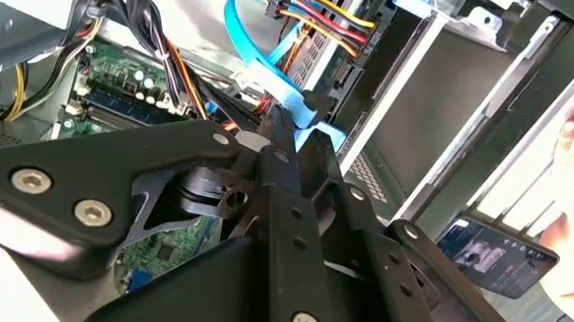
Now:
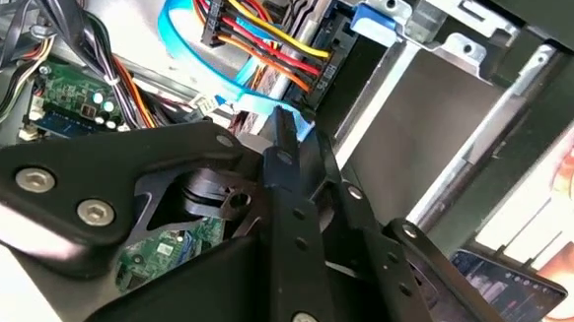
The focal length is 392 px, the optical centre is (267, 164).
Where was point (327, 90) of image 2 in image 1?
[372, 55]
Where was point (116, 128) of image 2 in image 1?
[155, 103]
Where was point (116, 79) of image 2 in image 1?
[167, 54]
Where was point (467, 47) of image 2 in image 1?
[487, 19]
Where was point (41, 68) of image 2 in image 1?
[87, 47]
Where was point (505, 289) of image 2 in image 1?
[503, 254]
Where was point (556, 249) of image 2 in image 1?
[550, 217]
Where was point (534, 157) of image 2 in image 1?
[540, 110]
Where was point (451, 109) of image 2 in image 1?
[465, 78]
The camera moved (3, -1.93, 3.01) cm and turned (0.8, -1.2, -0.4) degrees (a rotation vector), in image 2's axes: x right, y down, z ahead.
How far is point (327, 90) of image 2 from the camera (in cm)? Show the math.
Match in image 1: (372, 55)
Lens distortion: small
Without the rotation = (372, 55) rotated by (-0.8, 1.2, 0.4) degrees = (381, 61)
Disparity in x = 381 - 327 = 54 px
Pixels from centre = 381 - 267 = 114 px
Depth = (focal length × move right - pixels from centre × move ahead) / disparity = (392 × 3 - 114 × 3.01) / 54 = (1176 - 343.14) / 54 = 832.86 / 54 = 15.4 cm
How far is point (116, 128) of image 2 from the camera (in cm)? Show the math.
Match in image 1: (155, 103)
Lens distortion: small
Without the rotation = (155, 103) rotated by (-0.8, 1.2, 0.4) degrees = (164, 108)
Disparity in x = 164 - 116 = 48 px
Pixels from centre = 164 - 267 = -103 px
Depth = (focal length × move right - pixels from centre × move ahead) / disparity = (392 × 3 - (-103) × 3.01) / 48 = (1176 - (-310.03)) / 48 = 1486.03 / 48 = 31.0 cm
